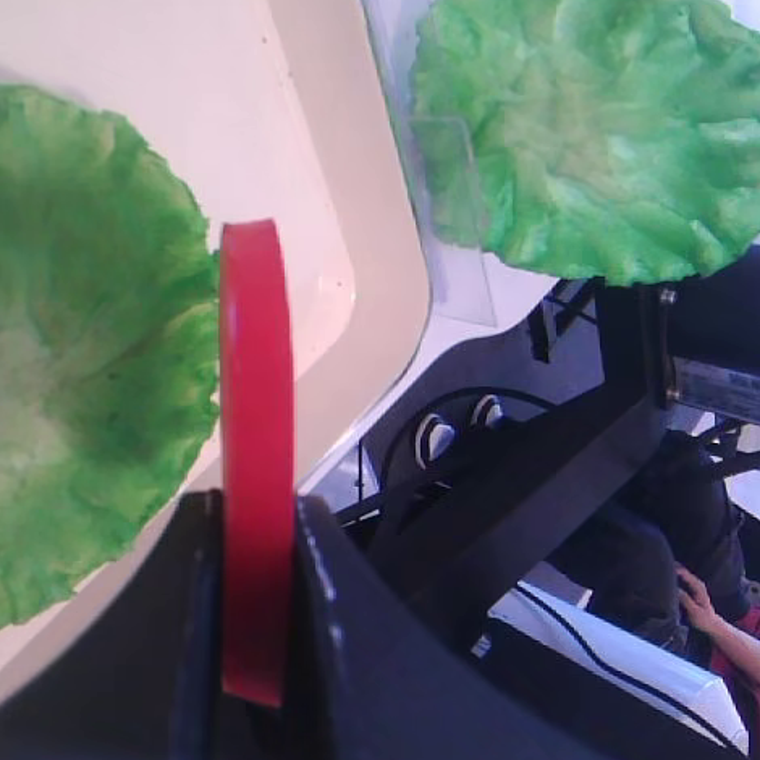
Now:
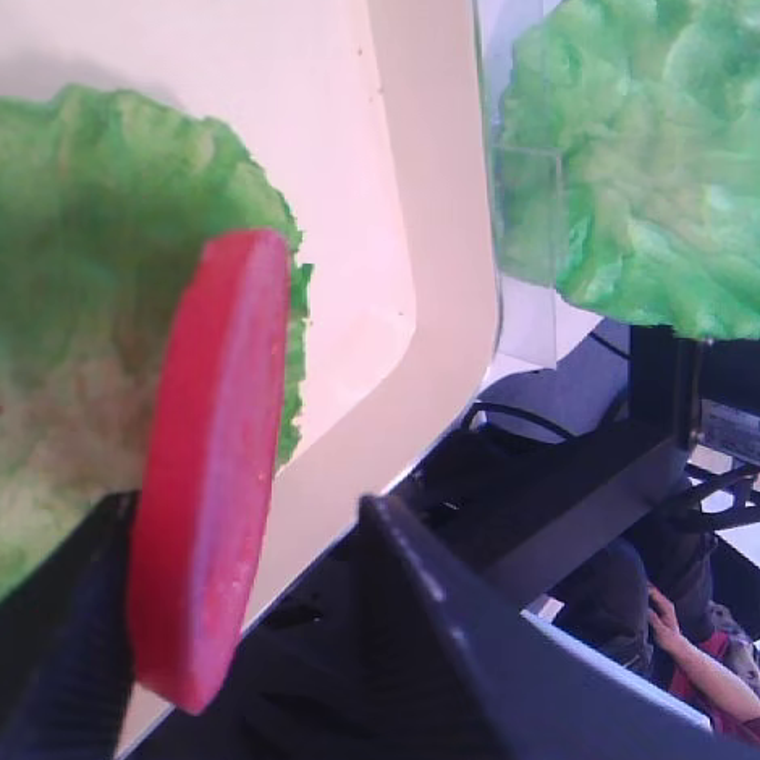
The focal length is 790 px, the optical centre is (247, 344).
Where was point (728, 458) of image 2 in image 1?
[709, 415]
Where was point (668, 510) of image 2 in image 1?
[654, 471]
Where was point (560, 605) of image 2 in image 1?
[589, 592]
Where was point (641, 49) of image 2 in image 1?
[531, 14]
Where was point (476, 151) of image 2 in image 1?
[381, 121]
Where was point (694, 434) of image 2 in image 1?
[670, 392]
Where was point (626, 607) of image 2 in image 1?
[656, 589]
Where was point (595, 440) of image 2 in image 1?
[574, 407]
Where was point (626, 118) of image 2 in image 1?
[528, 81]
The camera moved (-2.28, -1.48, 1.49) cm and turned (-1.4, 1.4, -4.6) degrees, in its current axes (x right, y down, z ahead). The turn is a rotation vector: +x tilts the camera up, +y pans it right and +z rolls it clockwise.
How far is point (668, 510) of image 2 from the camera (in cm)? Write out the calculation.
In image 1: (654, 471)
Lens distortion: small
With the camera's turn undone = (654, 471) rotated by (1.4, -1.4, 4.6) degrees = (618, 481)
Shift in x = 618 - 668 = -50 px
Pixels from centre = 618 - 247 = 371 px
Depth = (focal length × move right - pixels from centre × move ahead) / shift = (790 × (-2.28) - 371 × 1.49) / (-50) = (-1801.2 - 552.79) / (-50) = -2353.99 / (-50) = 47.1 cm
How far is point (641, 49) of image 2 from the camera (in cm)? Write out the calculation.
In image 1: (531, 14)
Lens distortion: small
With the camera's turn undone = (531, 14) rotated by (1.4, -1.4, 4.6) degrees = (538, 17)
Shift in x = 538 - 641 = -103 px
Pixels from centre = 538 - 247 = 291 px
Depth = (focal length × move right - pixels from centre × move ahead) / shift = (790 × (-2.28) - 291 × 1.49) / (-103) = (-1801.2 - 433.59) / (-103) = -2234.79 / (-103) = 21.7 cm
